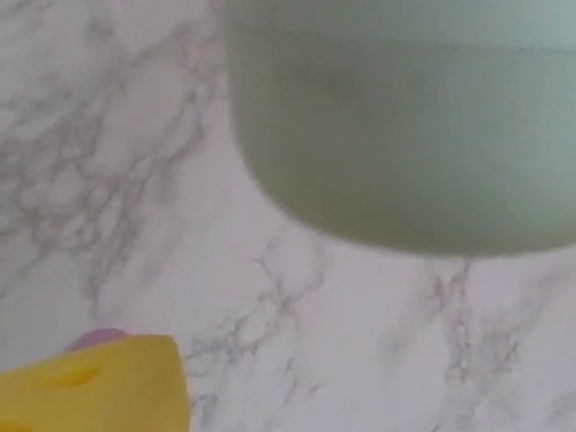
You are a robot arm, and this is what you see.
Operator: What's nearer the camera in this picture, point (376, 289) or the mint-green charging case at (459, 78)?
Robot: Between point (376, 289) and the mint-green charging case at (459, 78), the one more in the foreground is the mint-green charging case at (459, 78).
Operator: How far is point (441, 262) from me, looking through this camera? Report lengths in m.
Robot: In this image, the depth of point (441, 262) is roughly 0.499 m.
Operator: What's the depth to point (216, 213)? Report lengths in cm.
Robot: Along the camera's viewing axis, point (216, 213) is 54.5 cm out.
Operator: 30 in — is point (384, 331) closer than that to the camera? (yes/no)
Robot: Yes.
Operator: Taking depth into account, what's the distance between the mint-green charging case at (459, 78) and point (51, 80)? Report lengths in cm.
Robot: Straight-line distance, the mint-green charging case at (459, 78) to point (51, 80): 64.2 cm.
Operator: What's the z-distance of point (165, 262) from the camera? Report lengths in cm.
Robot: The distance between the lens and point (165, 262) is 52.2 cm.
